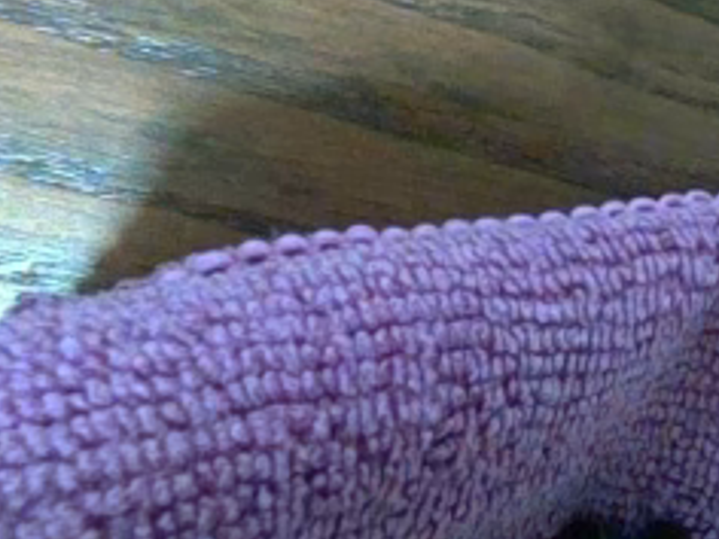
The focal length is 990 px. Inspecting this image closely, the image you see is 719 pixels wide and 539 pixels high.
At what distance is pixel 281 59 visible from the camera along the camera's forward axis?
0.093 m

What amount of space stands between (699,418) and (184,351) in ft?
0.144

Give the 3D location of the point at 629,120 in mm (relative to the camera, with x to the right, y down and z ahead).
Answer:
(25, -14, 92)

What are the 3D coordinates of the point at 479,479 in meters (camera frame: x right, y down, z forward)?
(0.010, 0.017, 0.080)

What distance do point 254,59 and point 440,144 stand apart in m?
0.018

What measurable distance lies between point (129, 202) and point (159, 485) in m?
0.030

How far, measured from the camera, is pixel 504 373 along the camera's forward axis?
0.252 feet

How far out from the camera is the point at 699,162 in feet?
0.302

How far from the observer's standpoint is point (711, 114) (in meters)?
0.091

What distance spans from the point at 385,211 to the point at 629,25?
29 mm

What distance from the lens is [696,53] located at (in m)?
0.090

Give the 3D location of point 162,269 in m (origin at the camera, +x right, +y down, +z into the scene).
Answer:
(-0.017, 0.000, 0.096)

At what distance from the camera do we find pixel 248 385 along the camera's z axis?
0.076 m

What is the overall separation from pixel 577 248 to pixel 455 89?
0.070 ft

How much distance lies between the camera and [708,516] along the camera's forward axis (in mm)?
90

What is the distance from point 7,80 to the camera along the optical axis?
94 millimetres

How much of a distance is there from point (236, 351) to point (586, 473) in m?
0.032

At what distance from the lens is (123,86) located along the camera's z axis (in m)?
0.094
